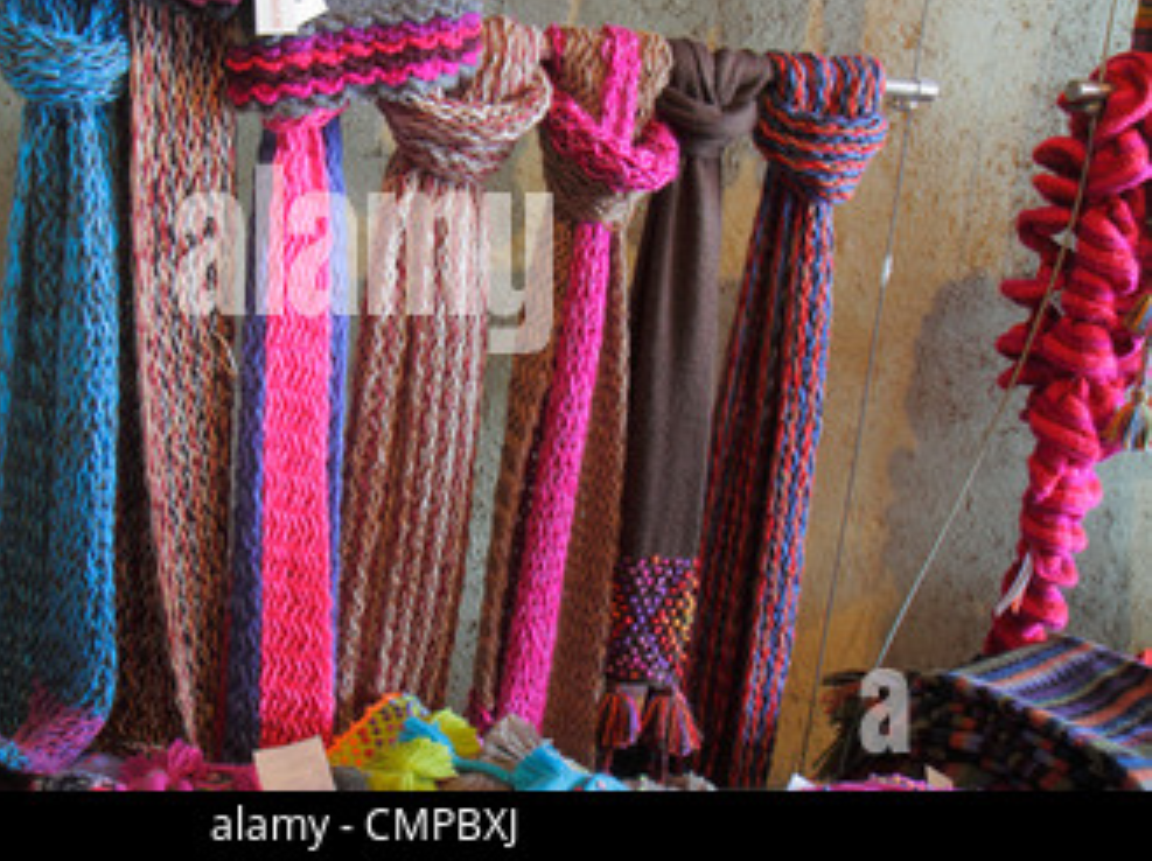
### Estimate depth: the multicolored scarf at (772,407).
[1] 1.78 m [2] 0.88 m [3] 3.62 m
1

